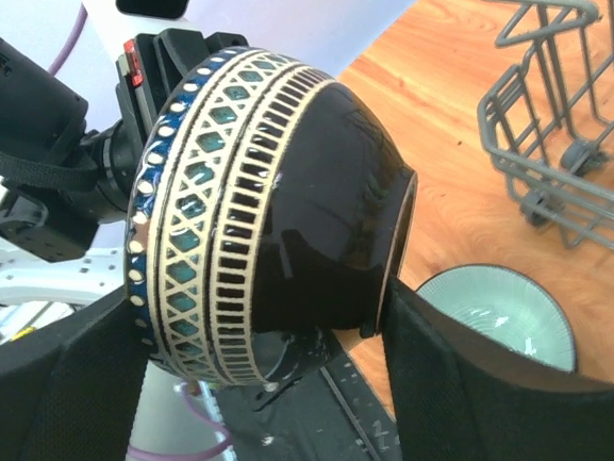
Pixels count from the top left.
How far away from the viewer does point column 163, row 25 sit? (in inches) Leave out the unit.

8.9

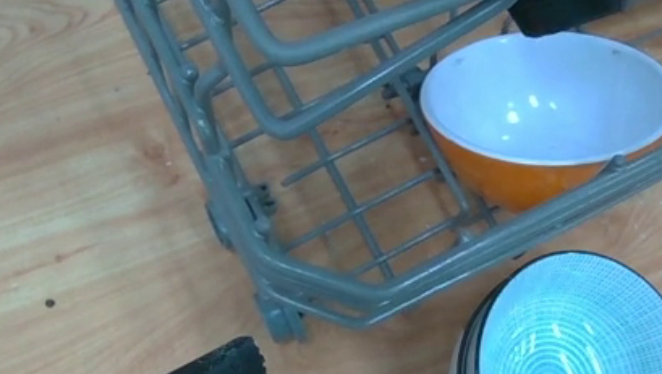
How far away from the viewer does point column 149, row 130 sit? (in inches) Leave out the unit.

15.6

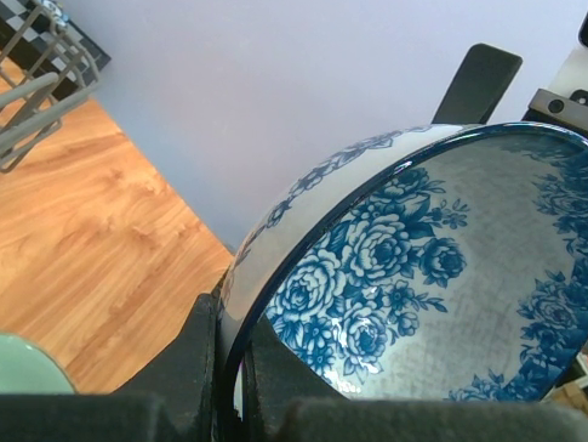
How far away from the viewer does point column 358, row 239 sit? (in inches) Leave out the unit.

6.5

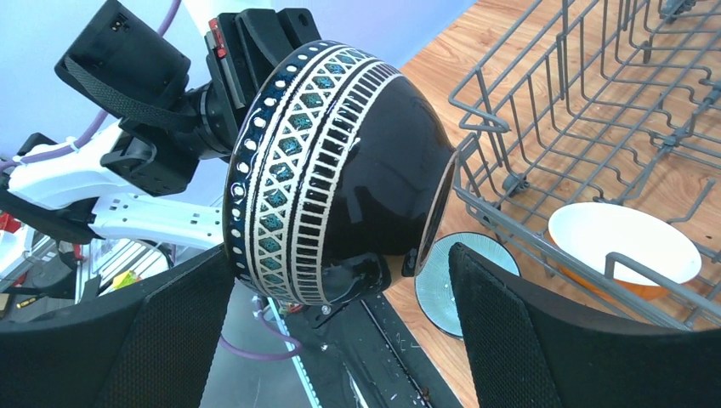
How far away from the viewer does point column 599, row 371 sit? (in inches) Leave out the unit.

2.3

